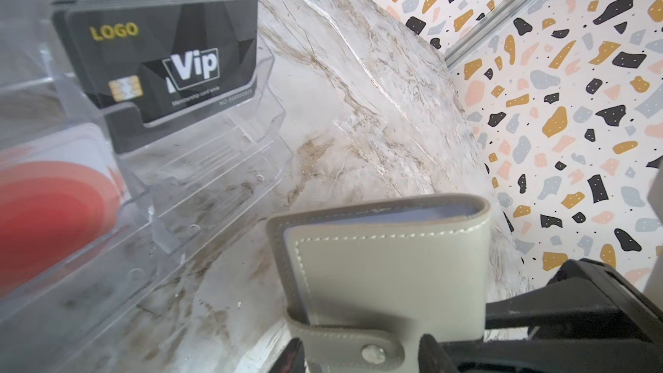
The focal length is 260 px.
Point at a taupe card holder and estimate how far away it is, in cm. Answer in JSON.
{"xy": [384, 267], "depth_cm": 8.9}
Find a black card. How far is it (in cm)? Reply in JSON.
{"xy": [161, 53], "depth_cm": 11.0}
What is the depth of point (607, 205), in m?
0.535
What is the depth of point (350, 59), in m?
0.366
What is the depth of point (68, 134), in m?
0.088
